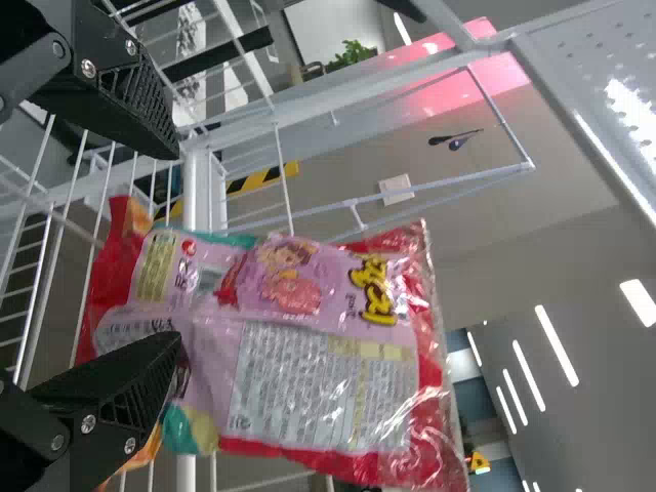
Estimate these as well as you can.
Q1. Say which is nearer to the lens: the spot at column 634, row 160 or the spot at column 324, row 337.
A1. the spot at column 324, row 337

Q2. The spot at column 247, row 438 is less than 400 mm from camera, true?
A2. yes

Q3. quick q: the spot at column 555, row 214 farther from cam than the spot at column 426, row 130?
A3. no

